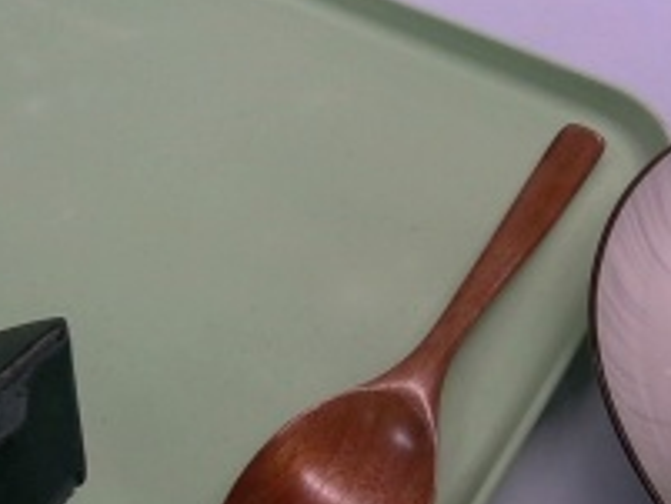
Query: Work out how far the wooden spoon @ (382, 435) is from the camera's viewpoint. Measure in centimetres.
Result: 16.8
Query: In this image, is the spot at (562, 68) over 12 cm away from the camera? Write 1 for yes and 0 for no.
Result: 1
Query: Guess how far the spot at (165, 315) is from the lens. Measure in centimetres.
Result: 20.8
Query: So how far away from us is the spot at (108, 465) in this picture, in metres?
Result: 0.180
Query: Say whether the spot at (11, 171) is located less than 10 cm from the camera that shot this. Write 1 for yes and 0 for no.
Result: 0
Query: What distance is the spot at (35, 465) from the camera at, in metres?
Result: 0.078
